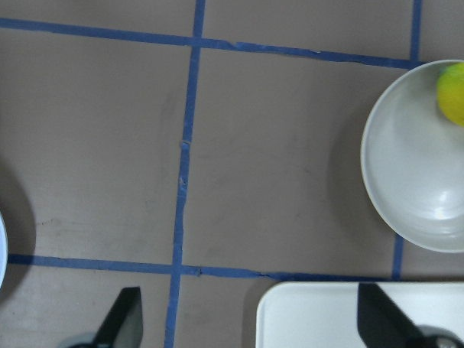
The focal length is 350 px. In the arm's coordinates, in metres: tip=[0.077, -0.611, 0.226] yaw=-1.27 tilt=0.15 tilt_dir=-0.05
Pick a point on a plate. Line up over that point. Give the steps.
Plate: pixel (412, 149)
Where the gripper would land: (223, 230)
Gap right in the image ≈ 0.209 m
Gap up in the image ≈ 0.083 m
Image right, in the arm's axes = (cos(yaw), sin(yaw)) = (cos(-1.27), sin(-1.27)) = (0.296, -0.955)
Image up, in the arm's axes = (-sin(yaw), cos(yaw)) = (0.955, 0.296)
Move = gap right × image right + gap up × image up = 0.209 × (0.296, -0.955) + 0.083 × (0.955, 0.296) = (0.141, -0.175) m
Target = tip + move = (0.077, -0.611) + (0.141, -0.175) = (0.218, -0.786) m
Length of the move = √(0.141² + (-0.175)²) = 0.225 m
Lined up to begin with (within 0.02 m)? 0.225 ≥ 0.02, so no
